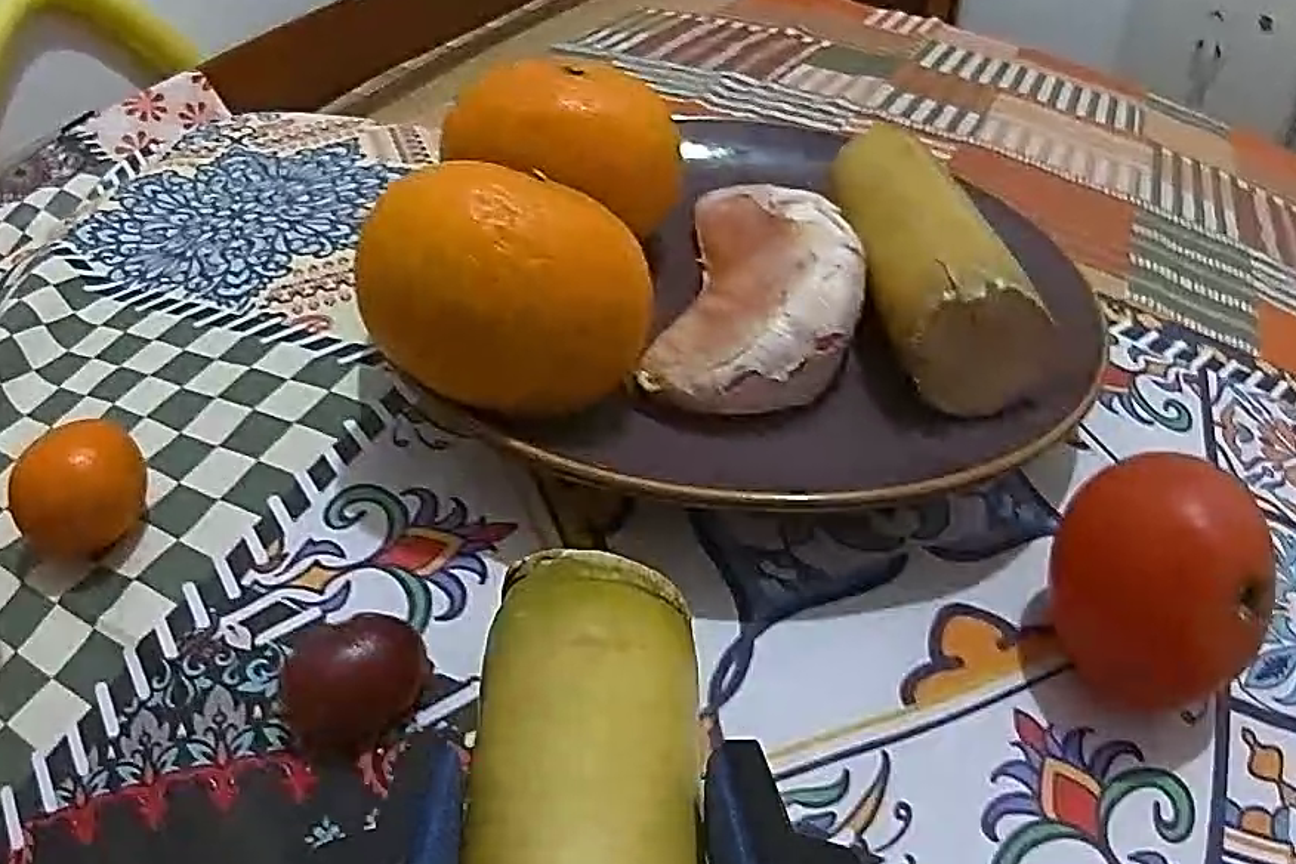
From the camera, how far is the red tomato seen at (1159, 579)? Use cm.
13.8cm.

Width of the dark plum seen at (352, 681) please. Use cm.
2.7cm.

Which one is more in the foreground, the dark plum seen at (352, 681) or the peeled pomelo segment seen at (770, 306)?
The dark plum.

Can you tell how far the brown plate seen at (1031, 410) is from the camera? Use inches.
7.4in.

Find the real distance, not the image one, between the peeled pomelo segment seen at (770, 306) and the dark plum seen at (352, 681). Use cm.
12.1cm.

